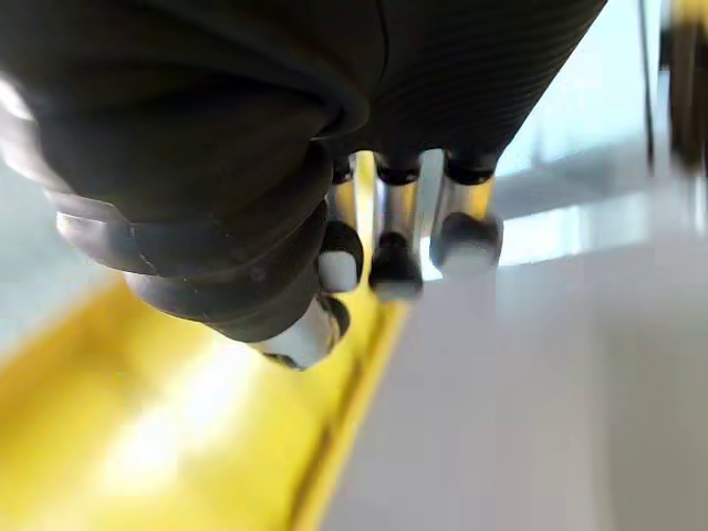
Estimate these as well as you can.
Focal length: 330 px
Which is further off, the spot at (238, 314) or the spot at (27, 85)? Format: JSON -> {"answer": "spot at (238, 314)"}
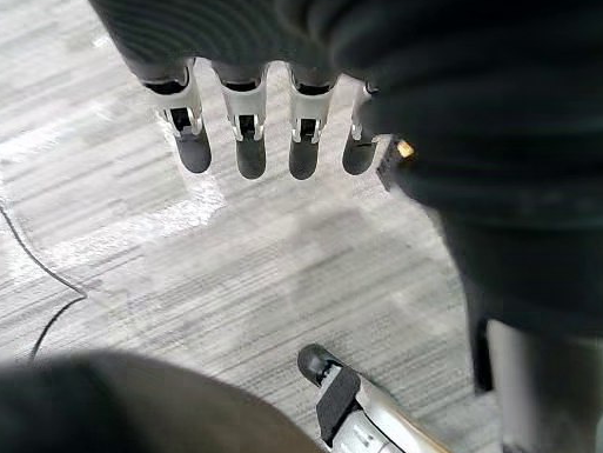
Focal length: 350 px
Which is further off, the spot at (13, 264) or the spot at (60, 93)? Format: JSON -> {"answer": "spot at (60, 93)"}
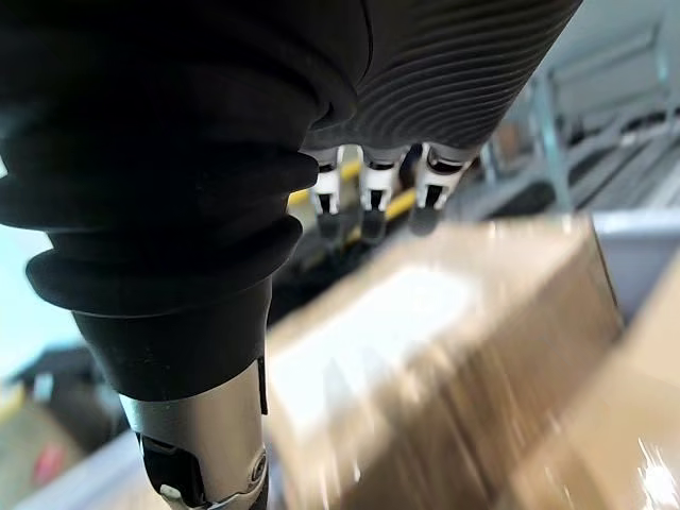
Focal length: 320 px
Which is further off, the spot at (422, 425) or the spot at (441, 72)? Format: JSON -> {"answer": "spot at (422, 425)"}
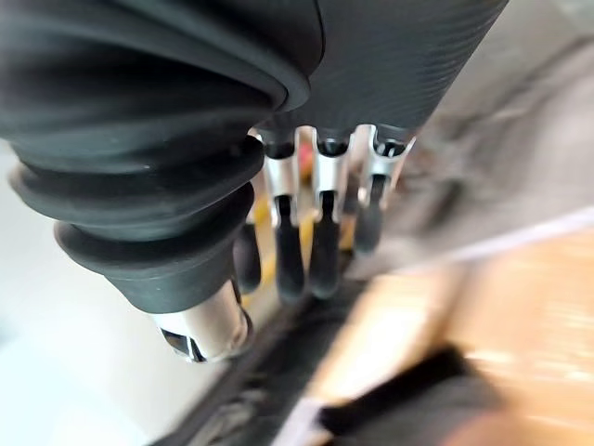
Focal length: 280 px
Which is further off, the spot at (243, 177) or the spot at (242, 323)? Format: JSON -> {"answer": "spot at (242, 323)"}
